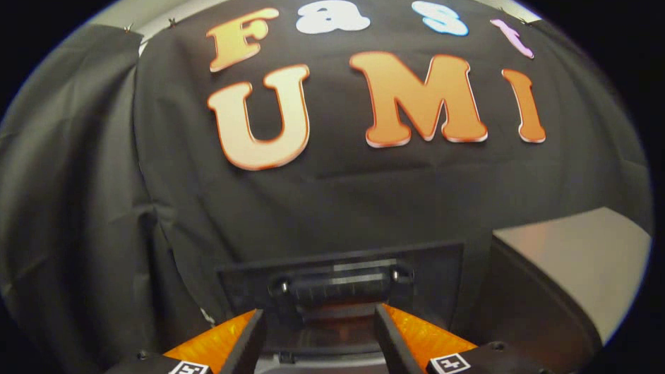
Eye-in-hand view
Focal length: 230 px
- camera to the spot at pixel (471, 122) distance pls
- around 578mm
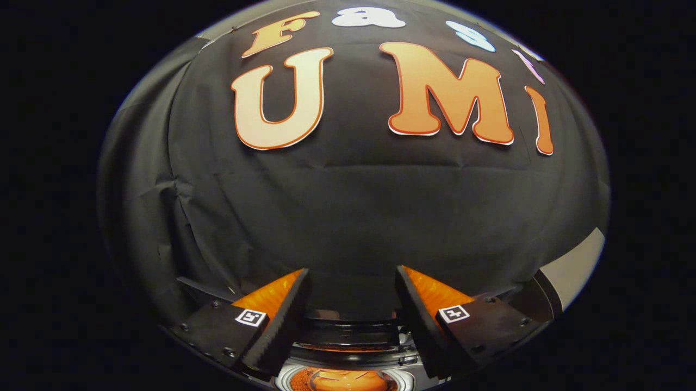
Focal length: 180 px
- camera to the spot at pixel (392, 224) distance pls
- around 465mm
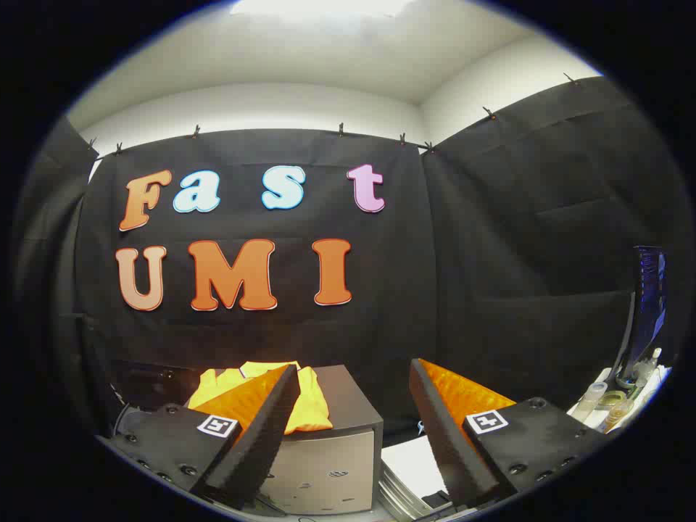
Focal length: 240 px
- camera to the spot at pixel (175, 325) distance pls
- around 807mm
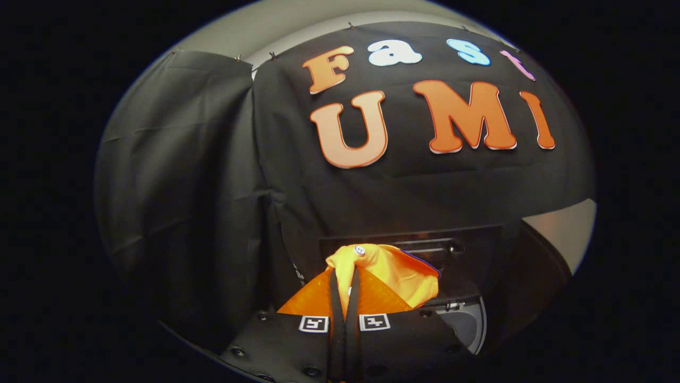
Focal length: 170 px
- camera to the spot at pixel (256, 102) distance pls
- around 718mm
